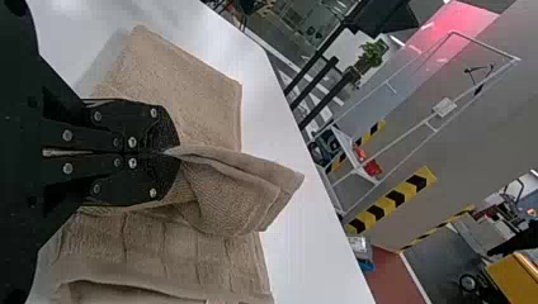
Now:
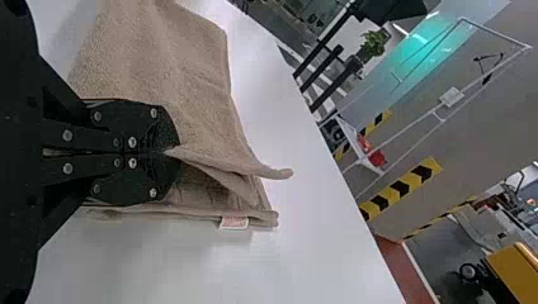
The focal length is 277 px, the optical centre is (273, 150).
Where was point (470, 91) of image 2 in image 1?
[462, 102]
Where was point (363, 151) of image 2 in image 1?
[358, 161]
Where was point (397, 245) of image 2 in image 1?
[395, 255]
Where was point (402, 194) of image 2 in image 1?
[398, 204]
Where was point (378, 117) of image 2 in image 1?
[374, 126]
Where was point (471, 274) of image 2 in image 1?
[471, 285]
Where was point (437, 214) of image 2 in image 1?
[434, 224]
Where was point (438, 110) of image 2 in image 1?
[431, 120]
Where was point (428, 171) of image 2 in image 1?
[423, 181]
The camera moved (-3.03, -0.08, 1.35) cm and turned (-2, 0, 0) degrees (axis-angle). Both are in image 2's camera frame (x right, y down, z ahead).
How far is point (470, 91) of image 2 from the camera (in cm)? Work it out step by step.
In image 1: (462, 102)
Lens distortion: small
With the camera's turn undone = (462, 102) rotated by (2, 0, 0) degrees = (463, 92)
Parallax in x = 463 - 470 = -7 px, too small to triangulate
Estimated depth ≈ 190.2 cm
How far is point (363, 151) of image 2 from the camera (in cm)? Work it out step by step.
In image 1: (358, 161)
Lens distortion: small
With the camera's turn undone = (358, 161) rotated by (2, 0, 0) degrees = (358, 151)
Parallax in x = 358 - 363 = -5 px, too small to triangulate
Estimated depth ≈ 208.0 cm
